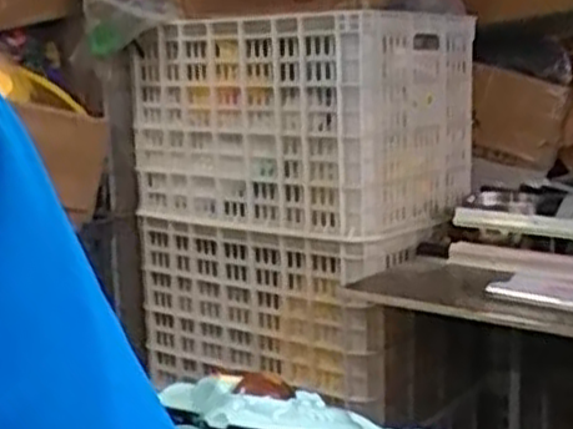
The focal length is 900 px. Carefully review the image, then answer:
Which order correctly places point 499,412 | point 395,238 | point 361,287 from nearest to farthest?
point 361,287 < point 395,238 < point 499,412

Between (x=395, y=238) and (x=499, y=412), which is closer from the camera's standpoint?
(x=395, y=238)

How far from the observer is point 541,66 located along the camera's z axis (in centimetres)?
212.6

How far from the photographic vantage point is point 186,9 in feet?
5.422

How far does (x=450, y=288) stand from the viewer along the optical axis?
1.441 metres

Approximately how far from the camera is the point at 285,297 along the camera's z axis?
63.83 inches

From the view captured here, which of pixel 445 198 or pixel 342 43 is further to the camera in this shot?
pixel 445 198

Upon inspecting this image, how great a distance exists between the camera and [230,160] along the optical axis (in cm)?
163.9

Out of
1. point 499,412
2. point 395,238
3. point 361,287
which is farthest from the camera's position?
point 499,412

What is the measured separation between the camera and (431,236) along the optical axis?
1575 millimetres

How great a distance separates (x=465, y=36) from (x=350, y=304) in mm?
546

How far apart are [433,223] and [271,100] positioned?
364 mm

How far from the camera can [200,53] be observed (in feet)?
5.399

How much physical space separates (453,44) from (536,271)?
45.1 cm

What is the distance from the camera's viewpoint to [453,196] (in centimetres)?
165.5

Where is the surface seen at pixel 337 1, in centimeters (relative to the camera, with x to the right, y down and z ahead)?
(8.0, -33.4, 141.0)

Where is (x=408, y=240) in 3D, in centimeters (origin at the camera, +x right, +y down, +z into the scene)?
(21.5, 4.5, 157.3)

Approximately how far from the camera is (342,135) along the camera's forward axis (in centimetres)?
147.7

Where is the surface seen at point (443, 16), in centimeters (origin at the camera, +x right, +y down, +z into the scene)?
(27.2, -34.2, 154.9)

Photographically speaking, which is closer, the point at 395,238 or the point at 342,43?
the point at 342,43

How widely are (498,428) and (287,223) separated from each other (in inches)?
25.99

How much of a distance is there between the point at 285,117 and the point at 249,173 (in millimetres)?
135

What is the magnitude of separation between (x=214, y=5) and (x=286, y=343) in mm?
619
